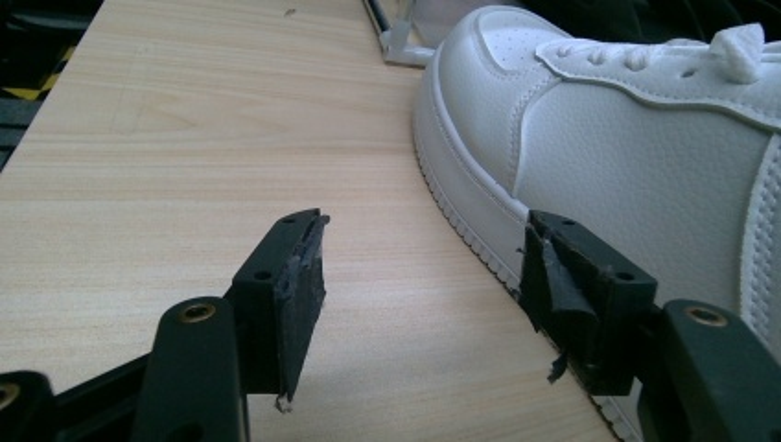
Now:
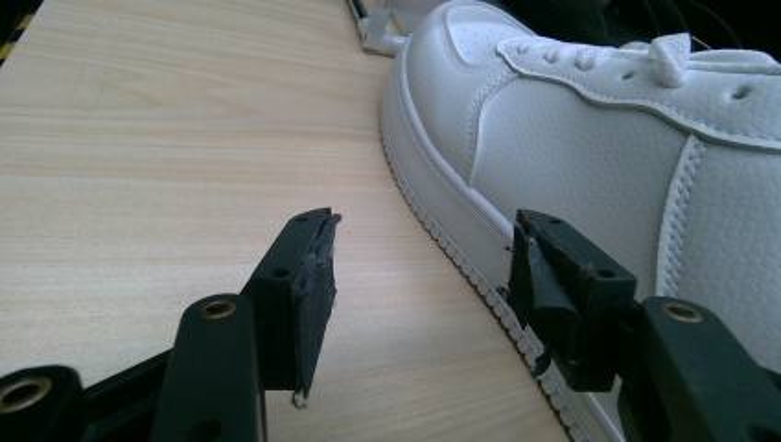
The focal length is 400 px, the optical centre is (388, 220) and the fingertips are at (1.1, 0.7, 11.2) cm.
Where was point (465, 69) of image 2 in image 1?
[502, 75]
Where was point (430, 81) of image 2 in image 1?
[465, 90]
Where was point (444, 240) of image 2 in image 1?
[487, 254]
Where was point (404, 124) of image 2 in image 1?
[439, 135]
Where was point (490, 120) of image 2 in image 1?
[533, 128]
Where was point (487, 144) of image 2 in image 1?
[531, 153]
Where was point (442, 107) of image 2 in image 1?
[480, 116]
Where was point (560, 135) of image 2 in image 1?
[613, 140]
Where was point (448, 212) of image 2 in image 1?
[490, 225]
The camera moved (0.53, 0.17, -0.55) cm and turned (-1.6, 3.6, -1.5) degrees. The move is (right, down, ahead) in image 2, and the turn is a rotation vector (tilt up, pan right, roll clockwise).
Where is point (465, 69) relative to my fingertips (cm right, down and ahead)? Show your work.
In image 1: (502, 75)
Lens distortion: small
With the camera's turn undone = (502, 75) rotated by (1.6, -3.6, 1.5) degrees = (480, 67)
Parallax in x = 480 - 465 = 15 px
Pixels from centre = 480 - 388 = 92 px
Depth = (focal length * move right - pixels from centre * move ahead) / parallax = (400 * 0.53 - 92 * (-0.55)) / 15 = (212 - (-50.6)) / 15 = 262.6 / 15 = 17.5 cm
Right of the camera = (x - centre x) * depth / focal length = (465 - 388) * 17.5 / 400 = 3.4 cm
Down from the camera = (y - centre y) * depth / focal length = (69 - 220) * 17.5 / 400 = -6.6 cm
Offset = (right, down, depth) - fingertips = (3.4, -6.6, 17.5) - (1.1, 0.7, 11.2) = (2.3, -7.3, 6.3) cm
Would the fingertips close on that exact spot? no
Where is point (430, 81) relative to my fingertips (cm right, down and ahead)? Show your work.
In image 1: (465, 90)
Lens distortion: small
With the camera's turn undone = (465, 90) rotated by (1.6, -3.6, 1.5) degrees = (443, 81)
Parallax in x = 443 - 430 = 13 px
Pixels from centre = 443 - 388 = 55 px
Depth = (focal length * move right - pixels from centre * move ahead) / parallax = (400 * 0.53 - 55 * (-0.55)) / 13 = (212 - (-30.25)) / 13 = 242.25 / 13 = 18.6 cm
Right of the camera = (x - centre x) * depth / focal length = (430 - 388) * 18.6 / 400 = 2.0 cm
Down from the camera = (y - centre y) * depth / focal length = (81 - 220) * 18.6 / 400 = -6.5 cm
Offset = (right, down, depth) - fingertips = (2.0, -6.5, 18.6) - (1.1, 0.7, 11.2) = (0.9, -7.2, 7.4) cm
Would the fingertips close on that exact spot? no
